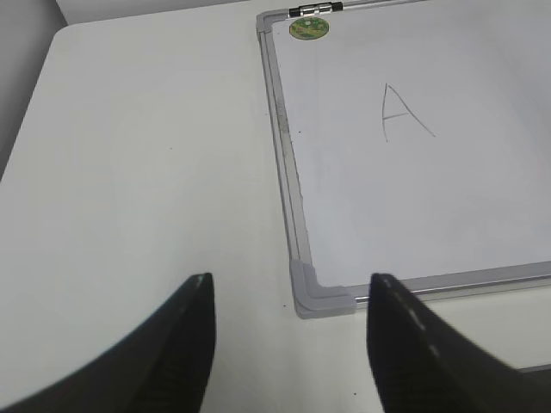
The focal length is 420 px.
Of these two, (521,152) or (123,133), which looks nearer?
(521,152)

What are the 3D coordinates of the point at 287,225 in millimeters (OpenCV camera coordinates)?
(11, 31, 390)

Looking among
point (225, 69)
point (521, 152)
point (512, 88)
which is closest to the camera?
point (521, 152)

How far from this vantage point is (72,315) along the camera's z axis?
1.182 ft

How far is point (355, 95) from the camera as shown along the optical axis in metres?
0.487

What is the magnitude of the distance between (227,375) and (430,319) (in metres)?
0.263

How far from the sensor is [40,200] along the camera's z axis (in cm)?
44.3

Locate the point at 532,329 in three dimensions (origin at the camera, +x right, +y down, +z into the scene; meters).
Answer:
(0.192, 0.103, 0.319)

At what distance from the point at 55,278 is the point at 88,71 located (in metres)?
0.311

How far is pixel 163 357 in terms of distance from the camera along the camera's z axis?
77 mm

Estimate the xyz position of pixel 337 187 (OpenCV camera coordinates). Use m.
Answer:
(0.060, -0.005, 0.411)

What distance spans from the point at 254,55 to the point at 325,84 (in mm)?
117

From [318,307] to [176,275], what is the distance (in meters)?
0.129

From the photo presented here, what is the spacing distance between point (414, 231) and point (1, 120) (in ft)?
1.683

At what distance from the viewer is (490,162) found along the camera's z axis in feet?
1.349

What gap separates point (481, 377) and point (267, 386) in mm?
270

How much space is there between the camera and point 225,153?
18.12 inches

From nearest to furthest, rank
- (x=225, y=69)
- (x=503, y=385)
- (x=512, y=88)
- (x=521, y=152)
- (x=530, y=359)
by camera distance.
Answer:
1. (x=503, y=385)
2. (x=530, y=359)
3. (x=521, y=152)
4. (x=512, y=88)
5. (x=225, y=69)

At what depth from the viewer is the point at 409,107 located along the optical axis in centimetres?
46.7

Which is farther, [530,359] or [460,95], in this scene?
[460,95]

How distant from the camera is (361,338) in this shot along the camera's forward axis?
0.327 m

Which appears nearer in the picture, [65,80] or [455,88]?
[455,88]

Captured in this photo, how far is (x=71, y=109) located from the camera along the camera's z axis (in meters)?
0.528
